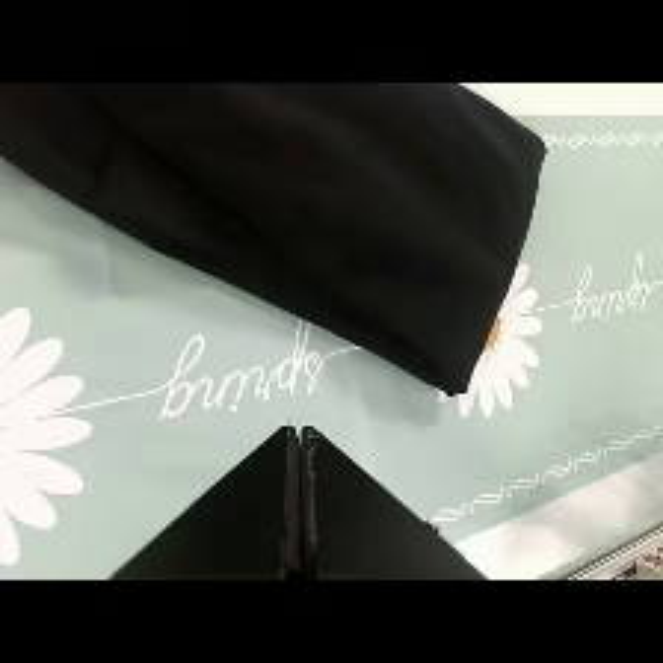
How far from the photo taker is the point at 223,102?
36.3cm

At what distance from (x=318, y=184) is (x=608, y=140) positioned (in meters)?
0.277

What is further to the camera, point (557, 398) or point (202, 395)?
point (557, 398)

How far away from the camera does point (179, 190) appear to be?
0.350 m

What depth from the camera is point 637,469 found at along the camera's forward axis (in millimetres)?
534

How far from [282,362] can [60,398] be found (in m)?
0.115

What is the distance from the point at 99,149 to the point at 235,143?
70 millimetres

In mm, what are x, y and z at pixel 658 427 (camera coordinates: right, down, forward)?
(270, 66, 550)

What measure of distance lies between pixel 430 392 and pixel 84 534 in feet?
0.702

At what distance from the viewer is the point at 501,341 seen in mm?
464

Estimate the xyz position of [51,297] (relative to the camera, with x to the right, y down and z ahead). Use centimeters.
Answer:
(-11.4, -2.0, 31.5)

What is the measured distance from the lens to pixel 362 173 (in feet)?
1.316

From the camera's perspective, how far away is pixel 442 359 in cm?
42.3

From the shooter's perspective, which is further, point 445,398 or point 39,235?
point 445,398

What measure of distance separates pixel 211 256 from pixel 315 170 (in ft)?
0.250

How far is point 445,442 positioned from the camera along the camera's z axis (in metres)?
0.434

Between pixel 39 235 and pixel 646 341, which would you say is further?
pixel 646 341

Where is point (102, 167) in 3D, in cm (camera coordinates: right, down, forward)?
(-9.6, -8.2, 33.1)

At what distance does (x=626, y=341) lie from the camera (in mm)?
533

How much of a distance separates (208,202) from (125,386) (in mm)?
101

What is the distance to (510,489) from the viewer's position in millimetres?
461
